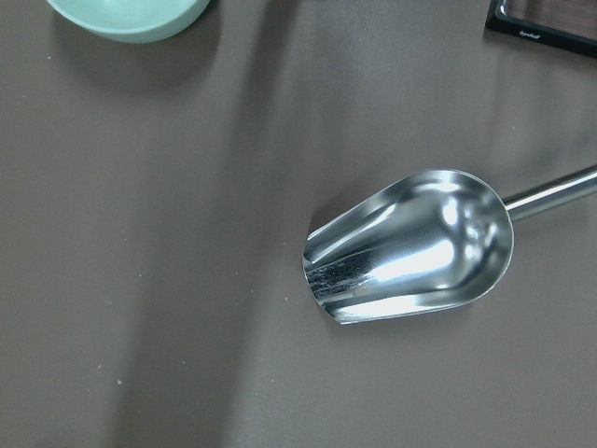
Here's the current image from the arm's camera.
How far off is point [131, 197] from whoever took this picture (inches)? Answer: About 13 inches
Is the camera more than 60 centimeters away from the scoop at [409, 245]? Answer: No
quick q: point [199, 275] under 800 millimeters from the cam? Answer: Yes
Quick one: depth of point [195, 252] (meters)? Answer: About 0.34 meters
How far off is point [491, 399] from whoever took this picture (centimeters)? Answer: About 33 centimeters
